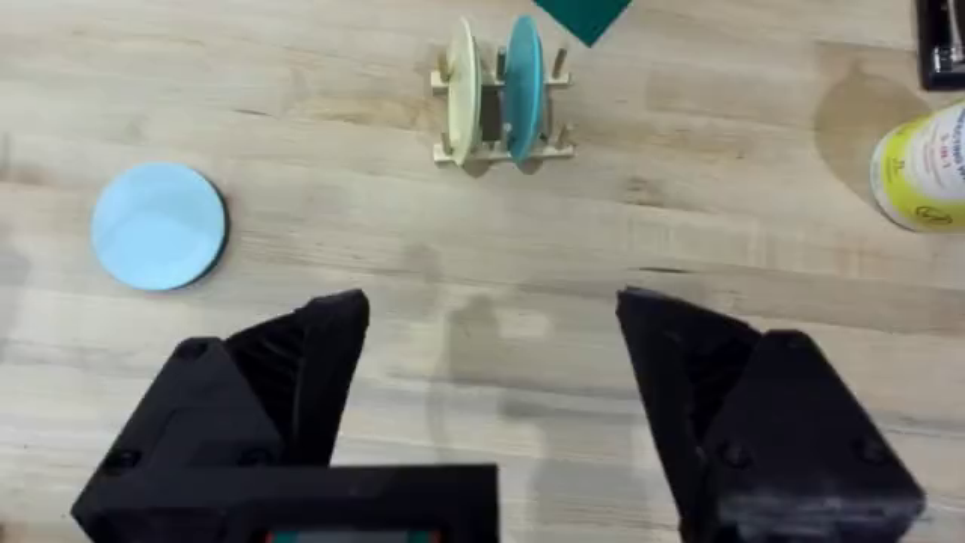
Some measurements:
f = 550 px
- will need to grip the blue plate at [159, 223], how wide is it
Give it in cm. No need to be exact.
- 12 centimeters
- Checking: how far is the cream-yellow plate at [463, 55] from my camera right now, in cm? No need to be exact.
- 42 centimeters
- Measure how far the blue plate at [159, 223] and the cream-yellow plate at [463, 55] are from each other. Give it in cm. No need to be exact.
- 31 centimeters
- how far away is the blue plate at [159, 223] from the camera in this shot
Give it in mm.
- 492 millimeters
